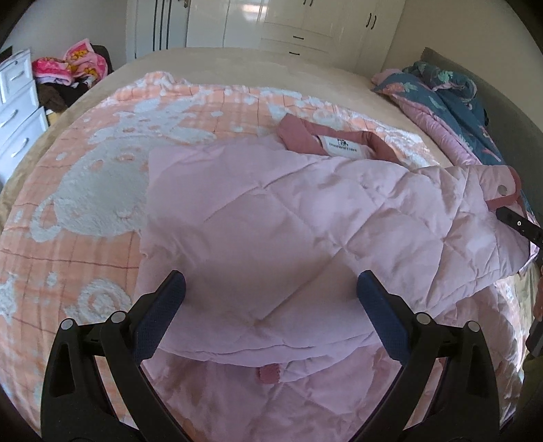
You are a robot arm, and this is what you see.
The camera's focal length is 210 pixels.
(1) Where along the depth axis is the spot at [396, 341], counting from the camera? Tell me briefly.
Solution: Depth: 0.061 m.
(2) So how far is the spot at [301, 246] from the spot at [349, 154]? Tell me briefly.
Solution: 0.259 m or so.
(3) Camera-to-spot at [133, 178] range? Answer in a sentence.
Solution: I'd estimate 0.231 m.
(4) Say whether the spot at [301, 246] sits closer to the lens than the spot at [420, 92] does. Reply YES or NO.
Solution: YES
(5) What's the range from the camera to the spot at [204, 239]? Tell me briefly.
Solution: 0.128 m or so.
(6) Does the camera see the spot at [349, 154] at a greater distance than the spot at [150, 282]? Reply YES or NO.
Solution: YES
